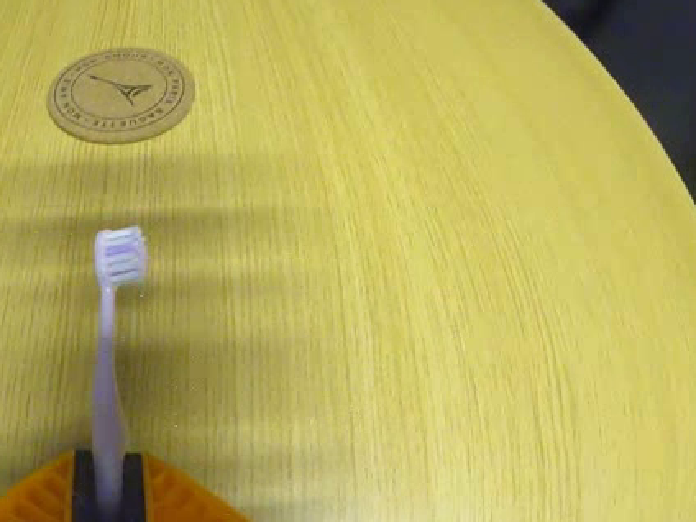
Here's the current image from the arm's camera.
The toothbrush located at (109, 352) nearer to the lens than the point at (340, 261)?
=> yep
Roughly how far is the coaster located at (120, 94) from the toothbrush located at (109, 352) in the actual scene?
=> 20.3 cm
How much farther into the scene does the point at (480, 56) lie than the desk located at (430, 284)?
=> 12.7 cm
Is it the point at (192, 306) or the point at (317, 137) that's closer to the camera?
=> the point at (192, 306)
What margin of depth does the point at (189, 230) have over the point at (89, 496)?
=> 14.0 cm
Checking: how far is the coaster located at (120, 94) from my camera right now?
=> 27.7 cm
Give me the range from the camera to the point at (501, 389).
=> 25.3 cm
